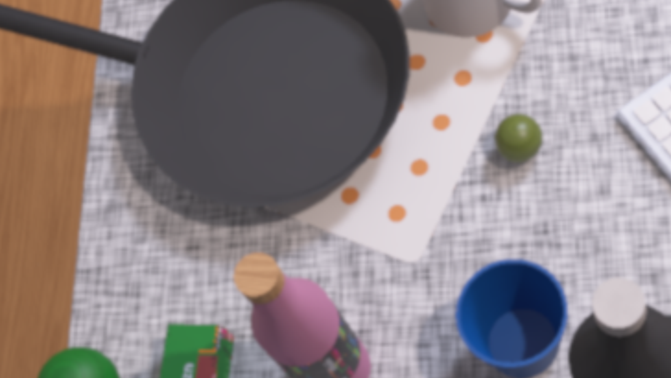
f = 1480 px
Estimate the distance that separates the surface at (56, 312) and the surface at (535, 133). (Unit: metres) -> Approx. 1.14 metres
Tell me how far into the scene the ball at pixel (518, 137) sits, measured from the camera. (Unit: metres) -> Approx. 1.18 metres
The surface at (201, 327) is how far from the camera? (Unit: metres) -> Approx. 1.18 metres
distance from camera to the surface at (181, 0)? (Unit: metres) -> Approx. 1.29 metres
